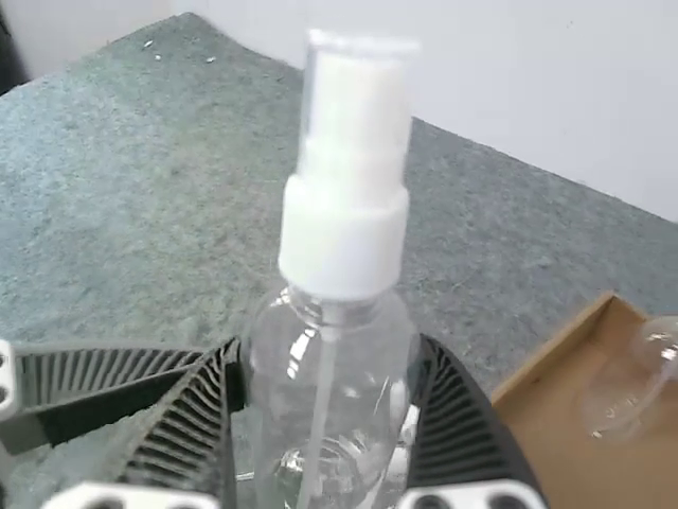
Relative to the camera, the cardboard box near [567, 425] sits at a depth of 13.6 in.
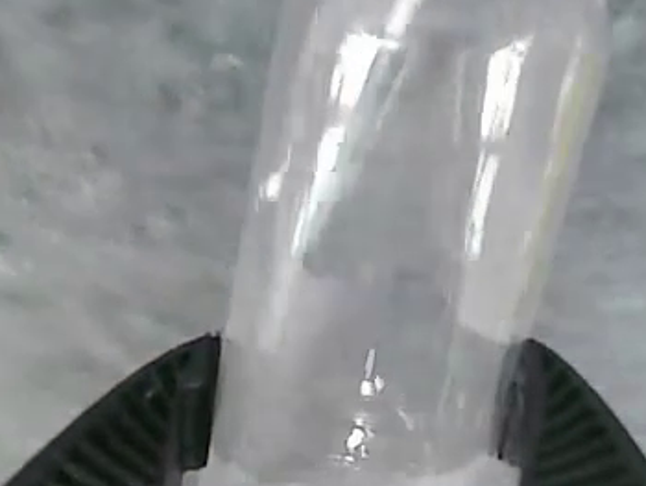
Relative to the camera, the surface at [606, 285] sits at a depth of 8.1 in.
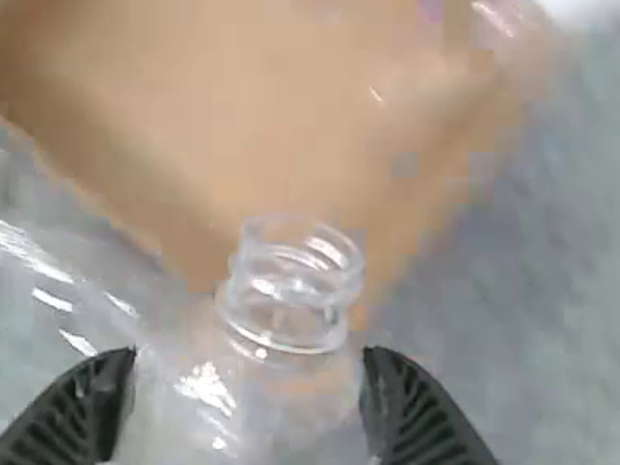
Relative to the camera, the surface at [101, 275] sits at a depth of 10.5 in.
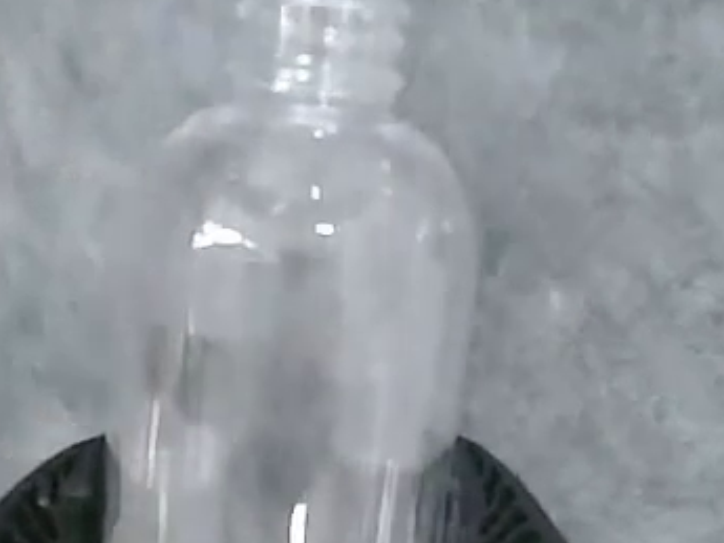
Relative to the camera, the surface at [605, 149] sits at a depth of 5.2 in.
